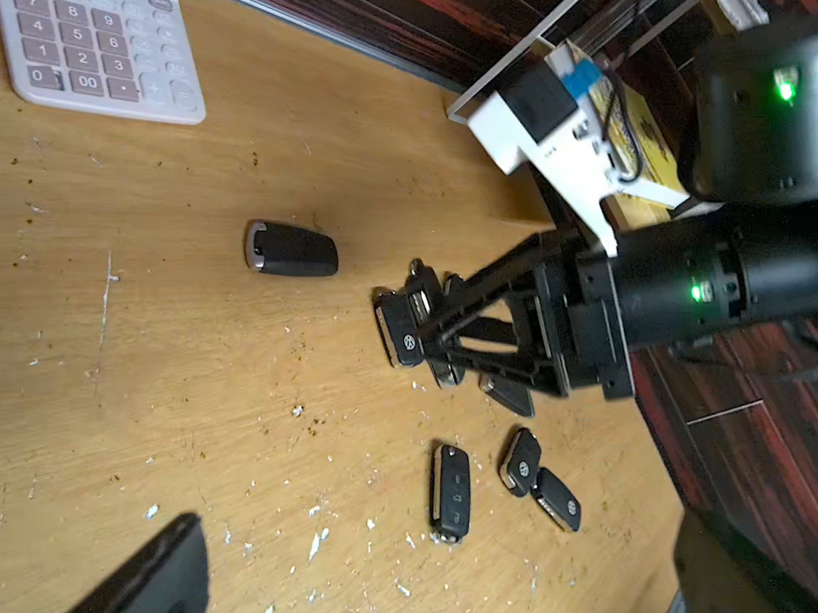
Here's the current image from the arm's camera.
Please give the three-axis offset from the jaws to the calculator at (96,47). Give it in cm. Use signs: + is right and up and forward.
=> -23.8, +5.7, +30.5
Gripper needs to go left or right to reach the black flip car key at (450,513)?
=> right
Depth of the black flip car key at (450,513) from the viewer (cm)?
=> 38.3
